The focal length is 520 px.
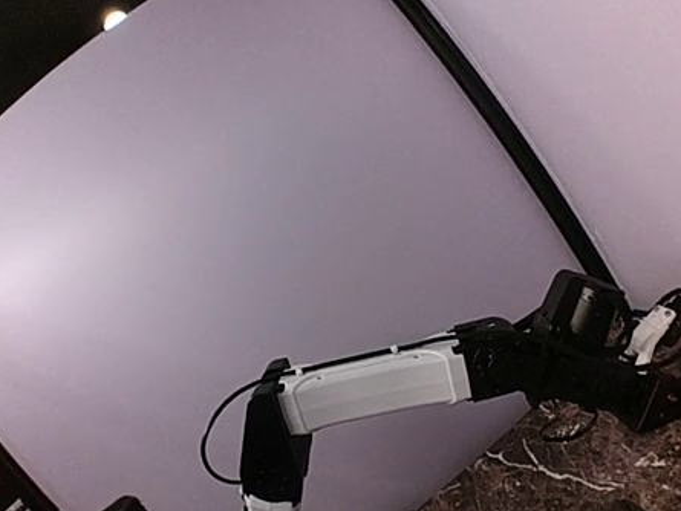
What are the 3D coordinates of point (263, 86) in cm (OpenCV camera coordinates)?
(-12.2, -26.5, 79.3)

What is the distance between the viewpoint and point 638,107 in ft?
1.855

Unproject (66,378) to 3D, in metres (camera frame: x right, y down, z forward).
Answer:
(-0.435, 0.190, 0.738)

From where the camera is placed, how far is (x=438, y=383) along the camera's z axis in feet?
1.535

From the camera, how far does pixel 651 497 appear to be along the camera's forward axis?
478mm

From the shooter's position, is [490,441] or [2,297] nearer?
[2,297]

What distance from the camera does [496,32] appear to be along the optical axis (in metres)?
0.721

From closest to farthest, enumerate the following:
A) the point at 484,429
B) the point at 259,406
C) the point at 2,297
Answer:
the point at 259,406, the point at 2,297, the point at 484,429

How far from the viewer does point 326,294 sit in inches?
31.89

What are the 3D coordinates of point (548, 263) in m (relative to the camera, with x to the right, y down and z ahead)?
(0.368, 0.014, 0.879)

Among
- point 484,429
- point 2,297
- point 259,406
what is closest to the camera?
point 259,406

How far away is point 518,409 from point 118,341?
678mm

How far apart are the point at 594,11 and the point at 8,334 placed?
3.106 feet

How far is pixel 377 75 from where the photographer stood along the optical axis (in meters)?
0.826

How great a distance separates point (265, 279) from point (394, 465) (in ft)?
1.224

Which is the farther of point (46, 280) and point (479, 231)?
point (479, 231)

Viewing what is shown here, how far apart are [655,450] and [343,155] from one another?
61.9 cm

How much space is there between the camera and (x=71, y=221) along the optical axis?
0.741 m

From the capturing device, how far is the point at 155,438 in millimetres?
762

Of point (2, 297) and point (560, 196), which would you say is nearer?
point (2, 297)

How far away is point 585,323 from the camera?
1.470 ft

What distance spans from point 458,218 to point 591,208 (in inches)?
8.97

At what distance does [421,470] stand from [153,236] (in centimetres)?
57.7
